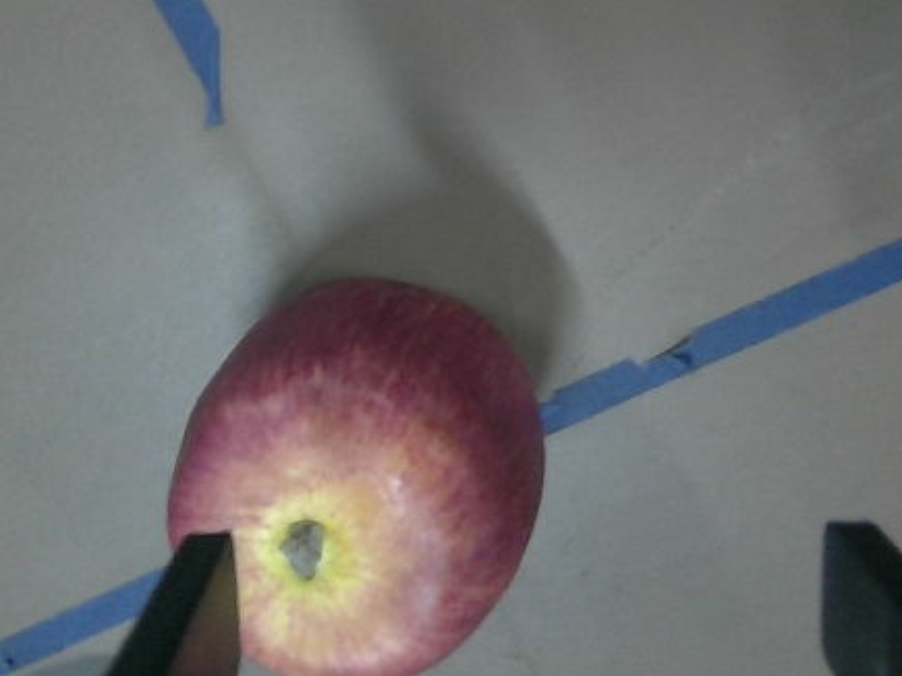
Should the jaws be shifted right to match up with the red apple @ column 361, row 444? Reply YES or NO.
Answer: NO.
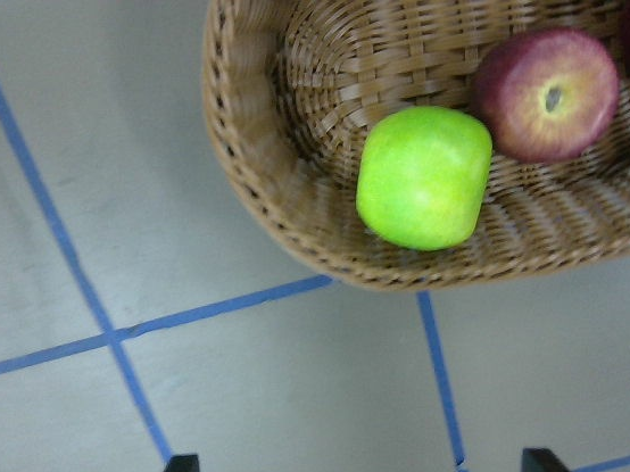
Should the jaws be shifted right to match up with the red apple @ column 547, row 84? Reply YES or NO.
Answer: YES.
